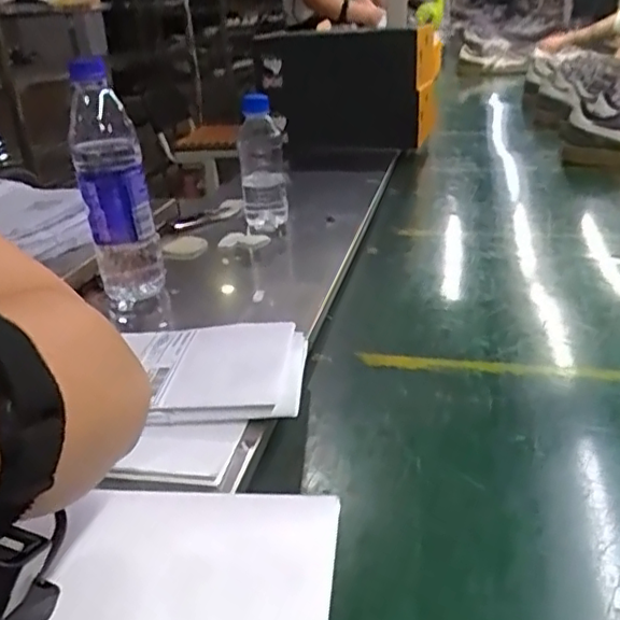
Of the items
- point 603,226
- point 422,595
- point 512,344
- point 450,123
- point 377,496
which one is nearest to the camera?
point 422,595

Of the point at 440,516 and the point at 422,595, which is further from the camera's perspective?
the point at 440,516

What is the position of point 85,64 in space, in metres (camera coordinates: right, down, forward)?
(-0.201, -0.220, 0.586)

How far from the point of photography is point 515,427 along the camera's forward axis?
0.481m

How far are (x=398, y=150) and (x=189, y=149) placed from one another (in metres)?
1.751

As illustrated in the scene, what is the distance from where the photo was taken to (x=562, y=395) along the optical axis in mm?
513

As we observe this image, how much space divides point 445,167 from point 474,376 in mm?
823

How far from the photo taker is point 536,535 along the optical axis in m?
0.391

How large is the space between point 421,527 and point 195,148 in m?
2.618

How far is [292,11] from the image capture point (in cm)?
260.7

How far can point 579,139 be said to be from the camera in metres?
1.139

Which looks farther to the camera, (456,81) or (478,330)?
(456,81)

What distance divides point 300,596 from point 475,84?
7.778ft

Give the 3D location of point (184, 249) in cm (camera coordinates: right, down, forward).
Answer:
(-15.2, -7.4, 79.4)

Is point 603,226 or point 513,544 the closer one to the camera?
point 513,544

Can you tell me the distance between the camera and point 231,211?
94.7cm

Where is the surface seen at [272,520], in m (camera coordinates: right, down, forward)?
(-0.020, 0.111, 0.345)

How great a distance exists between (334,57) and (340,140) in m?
0.144

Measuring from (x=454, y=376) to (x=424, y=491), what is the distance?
0.138 m

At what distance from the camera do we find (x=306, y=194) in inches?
36.59

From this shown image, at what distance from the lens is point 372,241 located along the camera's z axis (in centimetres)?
83.6

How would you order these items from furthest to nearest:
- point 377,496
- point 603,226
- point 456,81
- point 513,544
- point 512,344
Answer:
point 456,81 > point 603,226 > point 512,344 > point 377,496 > point 513,544

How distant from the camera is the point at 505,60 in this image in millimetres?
2614
